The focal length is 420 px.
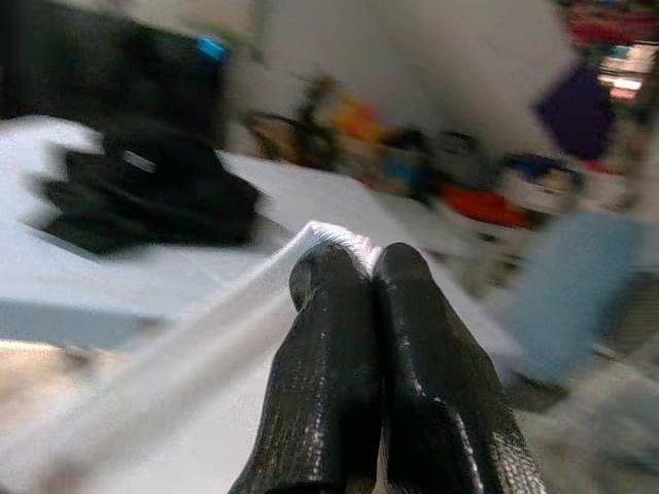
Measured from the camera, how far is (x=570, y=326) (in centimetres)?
94.6

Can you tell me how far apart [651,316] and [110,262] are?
3.372 ft

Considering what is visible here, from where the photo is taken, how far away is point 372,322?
2.75 inches

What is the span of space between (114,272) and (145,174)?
0.140 metres

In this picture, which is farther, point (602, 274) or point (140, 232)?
point (602, 274)

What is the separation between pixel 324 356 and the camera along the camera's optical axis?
6.0cm

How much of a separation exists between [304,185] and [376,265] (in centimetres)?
83.2

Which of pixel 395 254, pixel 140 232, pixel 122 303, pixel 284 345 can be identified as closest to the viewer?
pixel 284 345

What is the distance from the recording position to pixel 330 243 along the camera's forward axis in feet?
0.351

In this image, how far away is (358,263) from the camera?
0.300 feet

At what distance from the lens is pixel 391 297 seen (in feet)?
0.241

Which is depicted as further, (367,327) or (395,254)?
(395,254)

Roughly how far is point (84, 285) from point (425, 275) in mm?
373

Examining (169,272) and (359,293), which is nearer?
(359,293)

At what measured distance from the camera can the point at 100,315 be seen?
343 millimetres

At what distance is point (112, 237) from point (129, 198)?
53 millimetres

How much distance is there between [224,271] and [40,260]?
0.562 ft

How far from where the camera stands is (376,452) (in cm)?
6.3

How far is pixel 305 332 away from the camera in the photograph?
0.065m

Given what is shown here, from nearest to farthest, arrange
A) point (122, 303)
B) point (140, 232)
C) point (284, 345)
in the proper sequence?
1. point (284, 345)
2. point (122, 303)
3. point (140, 232)

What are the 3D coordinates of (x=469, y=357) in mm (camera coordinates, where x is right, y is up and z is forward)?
(21, -17, 62)

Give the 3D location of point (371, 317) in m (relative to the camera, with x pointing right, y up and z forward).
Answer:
(0.007, -0.013, 0.071)

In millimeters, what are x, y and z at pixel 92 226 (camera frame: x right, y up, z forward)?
(-243, 15, 425)
